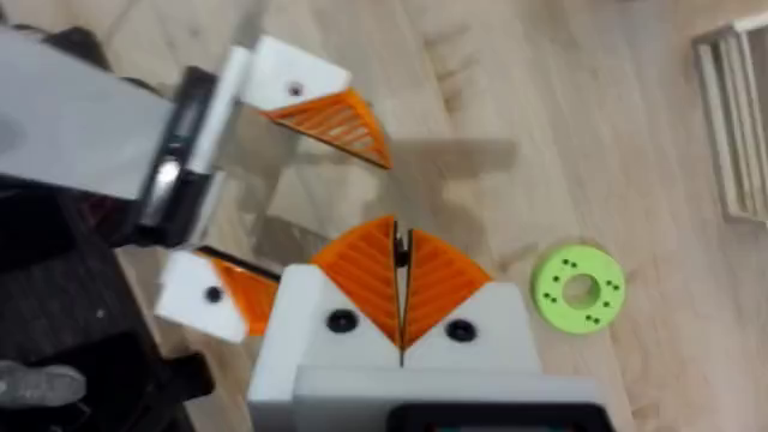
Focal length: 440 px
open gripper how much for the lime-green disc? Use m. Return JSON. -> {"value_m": 0.091}
